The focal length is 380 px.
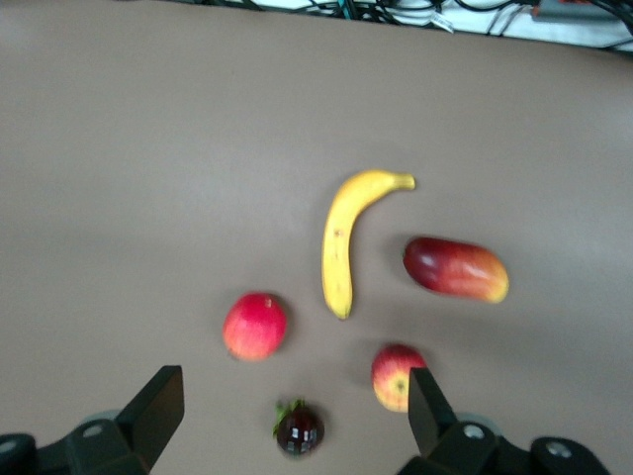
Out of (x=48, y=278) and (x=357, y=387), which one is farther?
(x=48, y=278)

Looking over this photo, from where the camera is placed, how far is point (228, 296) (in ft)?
1.684

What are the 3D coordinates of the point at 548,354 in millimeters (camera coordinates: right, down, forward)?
(278, 137, 461)

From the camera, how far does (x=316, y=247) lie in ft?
1.621

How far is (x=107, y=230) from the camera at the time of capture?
20.95 inches

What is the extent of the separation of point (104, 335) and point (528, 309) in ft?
1.865

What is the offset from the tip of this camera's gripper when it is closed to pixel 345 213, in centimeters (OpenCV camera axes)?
(4.1, -9.6, 28.8)

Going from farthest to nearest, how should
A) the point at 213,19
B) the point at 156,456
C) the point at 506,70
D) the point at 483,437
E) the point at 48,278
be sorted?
the point at 48,278, the point at 213,19, the point at 506,70, the point at 156,456, the point at 483,437

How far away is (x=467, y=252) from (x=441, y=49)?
248mm

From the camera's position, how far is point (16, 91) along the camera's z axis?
1.772ft

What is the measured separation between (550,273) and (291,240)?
318 millimetres

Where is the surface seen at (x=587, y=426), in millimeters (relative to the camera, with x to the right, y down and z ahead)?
(324, 223, 459)

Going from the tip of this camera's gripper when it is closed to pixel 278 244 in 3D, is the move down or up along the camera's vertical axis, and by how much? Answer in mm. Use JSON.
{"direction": "up", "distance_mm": 58}

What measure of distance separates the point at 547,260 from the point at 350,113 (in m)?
0.298

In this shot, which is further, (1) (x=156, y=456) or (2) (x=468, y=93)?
(2) (x=468, y=93)

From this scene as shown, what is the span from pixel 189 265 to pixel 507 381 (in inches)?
17.12

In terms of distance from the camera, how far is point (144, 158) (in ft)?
1.703

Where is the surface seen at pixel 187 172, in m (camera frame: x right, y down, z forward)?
(-0.177, -0.092, 0.512)

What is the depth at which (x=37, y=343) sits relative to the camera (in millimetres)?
558

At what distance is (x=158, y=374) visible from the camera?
140 mm

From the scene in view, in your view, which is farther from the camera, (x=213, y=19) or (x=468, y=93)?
(x=213, y=19)

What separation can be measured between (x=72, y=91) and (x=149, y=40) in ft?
0.435

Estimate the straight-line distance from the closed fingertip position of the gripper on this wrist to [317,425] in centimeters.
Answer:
34.9

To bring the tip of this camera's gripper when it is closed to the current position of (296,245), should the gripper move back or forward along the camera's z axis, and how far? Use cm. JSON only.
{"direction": "forward", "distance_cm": 33.3}

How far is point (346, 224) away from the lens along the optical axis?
1.487 feet

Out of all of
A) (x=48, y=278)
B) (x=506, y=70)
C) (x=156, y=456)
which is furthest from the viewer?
(x=48, y=278)

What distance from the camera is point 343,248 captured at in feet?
1.491
